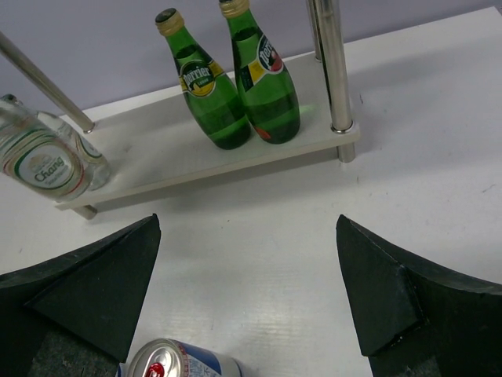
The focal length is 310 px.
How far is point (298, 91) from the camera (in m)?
0.468
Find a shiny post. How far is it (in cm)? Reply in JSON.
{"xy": [12, 54], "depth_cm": 46.9}
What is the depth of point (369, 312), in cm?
10.4
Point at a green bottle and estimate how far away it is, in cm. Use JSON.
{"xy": [212, 97], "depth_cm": 37.1}
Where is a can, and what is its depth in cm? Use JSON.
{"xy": [165, 357], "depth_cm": 24.2}
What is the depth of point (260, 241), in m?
0.423
